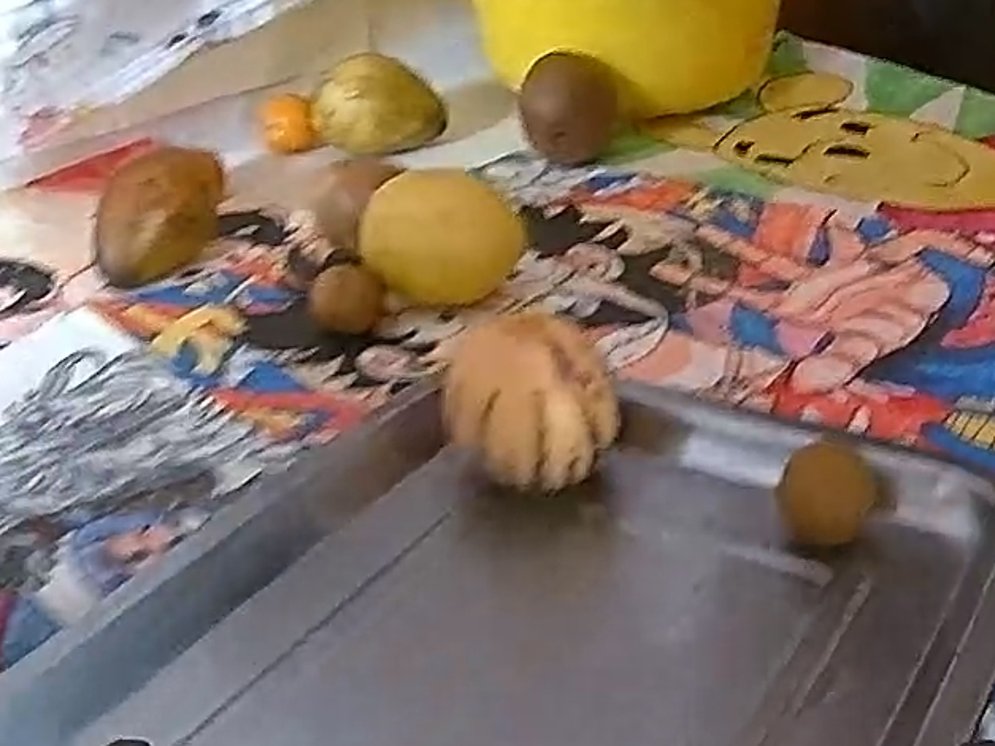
If the small olive-brown fruit at (x=825, y=492) drifted to the right in the image and the striped tan fruit at (x=532, y=405) didn't move, would the two get closer horizontally?
Answer:
no
Splitting the picture with one vertical line so the small olive-brown fruit at (x=825, y=492) and the striped tan fruit at (x=532, y=405) land on different sides, which side gets the striped tan fruit at (x=532, y=405): right or left?
Answer:
left
